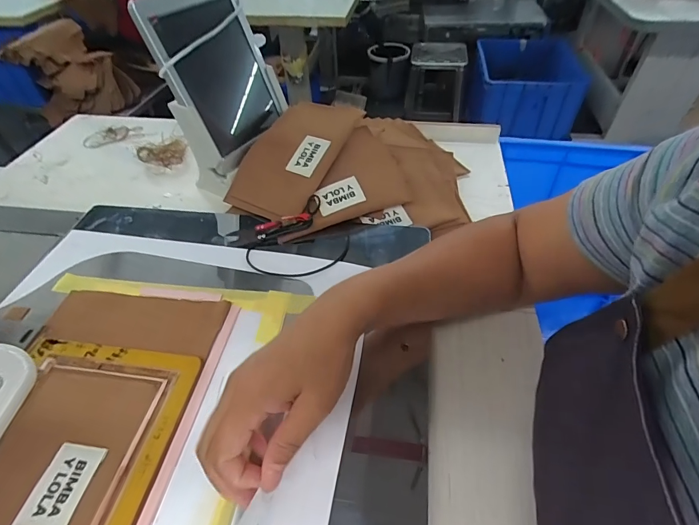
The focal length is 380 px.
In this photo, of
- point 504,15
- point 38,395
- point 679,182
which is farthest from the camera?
point 504,15

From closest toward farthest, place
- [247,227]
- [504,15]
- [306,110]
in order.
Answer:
1. [247,227]
2. [306,110]
3. [504,15]

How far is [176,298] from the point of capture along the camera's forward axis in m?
0.408

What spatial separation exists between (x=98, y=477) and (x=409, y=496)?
23.8cm

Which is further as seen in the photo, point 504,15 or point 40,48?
point 504,15

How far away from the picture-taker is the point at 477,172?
579 millimetres

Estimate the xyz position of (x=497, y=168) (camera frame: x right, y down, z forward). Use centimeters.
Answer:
(22.7, -14.3, 58.6)

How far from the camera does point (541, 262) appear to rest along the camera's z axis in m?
0.364

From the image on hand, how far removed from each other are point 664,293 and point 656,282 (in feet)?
0.060

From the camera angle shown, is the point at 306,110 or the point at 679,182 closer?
the point at 679,182

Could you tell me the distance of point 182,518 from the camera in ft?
0.933

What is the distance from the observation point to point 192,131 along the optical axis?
49.5 centimetres

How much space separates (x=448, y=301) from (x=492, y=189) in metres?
0.272

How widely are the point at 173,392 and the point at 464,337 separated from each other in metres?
0.276

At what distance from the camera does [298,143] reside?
530mm

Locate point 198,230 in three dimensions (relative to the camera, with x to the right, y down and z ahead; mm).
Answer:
(-189, -40, 479)

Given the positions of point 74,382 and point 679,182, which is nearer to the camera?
point 679,182

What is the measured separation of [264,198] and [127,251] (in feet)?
0.574

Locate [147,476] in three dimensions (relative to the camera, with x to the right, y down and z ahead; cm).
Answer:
(-15.3, 16.2, 29.1)

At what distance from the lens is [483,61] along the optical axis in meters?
1.701

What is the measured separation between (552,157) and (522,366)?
513 millimetres

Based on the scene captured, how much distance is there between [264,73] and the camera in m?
0.549

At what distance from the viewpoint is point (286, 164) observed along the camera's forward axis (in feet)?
1.690
